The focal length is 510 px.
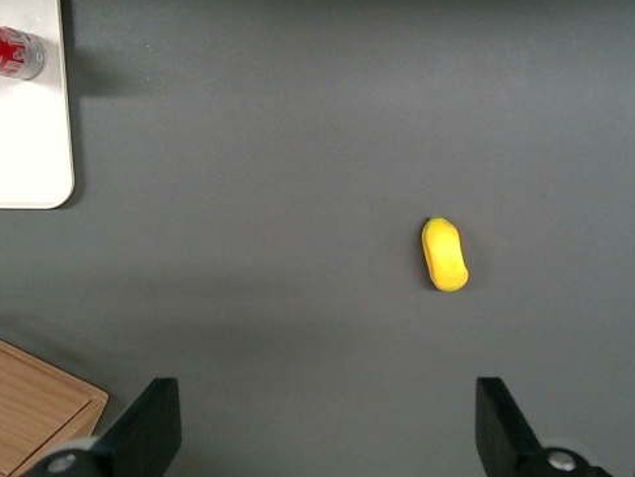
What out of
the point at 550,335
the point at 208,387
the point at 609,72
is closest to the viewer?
the point at 609,72

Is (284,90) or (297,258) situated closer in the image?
(284,90)

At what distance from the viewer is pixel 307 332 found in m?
0.629

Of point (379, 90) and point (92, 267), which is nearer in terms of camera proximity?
point (379, 90)

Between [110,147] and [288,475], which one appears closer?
[110,147]

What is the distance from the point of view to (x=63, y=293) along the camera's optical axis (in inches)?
25.19

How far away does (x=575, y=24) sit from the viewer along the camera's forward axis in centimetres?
53.3

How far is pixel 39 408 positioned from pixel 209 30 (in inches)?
18.10

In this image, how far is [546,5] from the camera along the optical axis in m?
0.532

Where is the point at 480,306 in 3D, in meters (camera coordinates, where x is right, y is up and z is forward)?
(0.199, -0.083, 0.606)

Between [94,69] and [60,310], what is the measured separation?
0.965ft

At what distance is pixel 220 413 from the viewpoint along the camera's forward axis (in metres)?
0.659

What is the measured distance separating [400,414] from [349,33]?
0.468 meters

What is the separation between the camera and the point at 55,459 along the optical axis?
0.103m

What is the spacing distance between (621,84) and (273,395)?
559 millimetres

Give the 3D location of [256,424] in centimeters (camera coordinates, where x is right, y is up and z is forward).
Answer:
(-7.6, -23.6, 65.9)

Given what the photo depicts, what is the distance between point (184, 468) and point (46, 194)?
0.387 meters

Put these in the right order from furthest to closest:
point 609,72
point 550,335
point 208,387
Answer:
point 208,387
point 550,335
point 609,72

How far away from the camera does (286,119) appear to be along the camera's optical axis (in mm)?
578

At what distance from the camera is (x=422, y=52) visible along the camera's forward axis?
0.552 meters

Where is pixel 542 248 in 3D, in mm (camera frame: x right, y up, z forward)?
(270, -13, 587)

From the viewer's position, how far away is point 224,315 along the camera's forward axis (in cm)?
63.2

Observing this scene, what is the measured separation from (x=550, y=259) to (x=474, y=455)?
0.895 feet
